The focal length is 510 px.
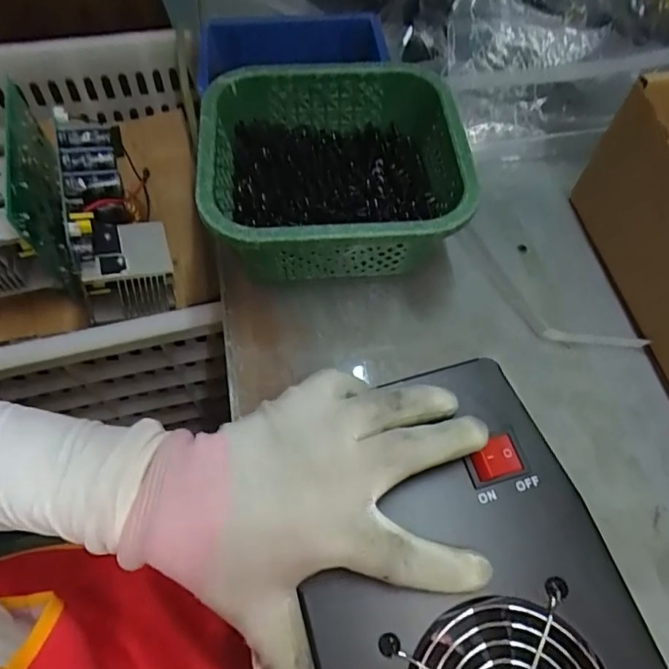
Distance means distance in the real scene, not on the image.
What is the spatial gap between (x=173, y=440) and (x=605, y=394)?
264mm

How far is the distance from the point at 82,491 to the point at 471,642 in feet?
0.61

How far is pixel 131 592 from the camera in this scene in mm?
376

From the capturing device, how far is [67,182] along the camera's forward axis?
16.26 inches

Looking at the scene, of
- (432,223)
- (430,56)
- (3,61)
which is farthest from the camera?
(3,61)

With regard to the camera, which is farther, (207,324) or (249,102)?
(207,324)

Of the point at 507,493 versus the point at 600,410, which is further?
the point at 600,410

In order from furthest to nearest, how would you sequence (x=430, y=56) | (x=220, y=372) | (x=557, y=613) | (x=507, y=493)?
(x=220, y=372) > (x=430, y=56) > (x=507, y=493) > (x=557, y=613)

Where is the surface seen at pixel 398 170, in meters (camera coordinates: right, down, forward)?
(0.047, -0.120, 0.371)

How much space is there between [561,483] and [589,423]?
0.07m

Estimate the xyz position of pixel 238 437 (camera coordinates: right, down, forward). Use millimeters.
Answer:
(-48, 51, 254)

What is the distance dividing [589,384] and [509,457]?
0.327 feet

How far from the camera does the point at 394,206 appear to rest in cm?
34.7

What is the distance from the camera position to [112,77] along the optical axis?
0.70 metres

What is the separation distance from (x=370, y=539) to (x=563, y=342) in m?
0.20

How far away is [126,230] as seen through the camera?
1.426 ft

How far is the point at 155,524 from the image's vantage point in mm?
232

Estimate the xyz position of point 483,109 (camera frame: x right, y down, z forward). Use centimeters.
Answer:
(12.0, -18.1, 40.9)

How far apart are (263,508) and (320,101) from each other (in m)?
0.29

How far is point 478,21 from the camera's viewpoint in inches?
14.85

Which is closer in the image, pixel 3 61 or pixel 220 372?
pixel 220 372

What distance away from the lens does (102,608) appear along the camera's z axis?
36.8 cm

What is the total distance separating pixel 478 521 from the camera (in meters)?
0.26
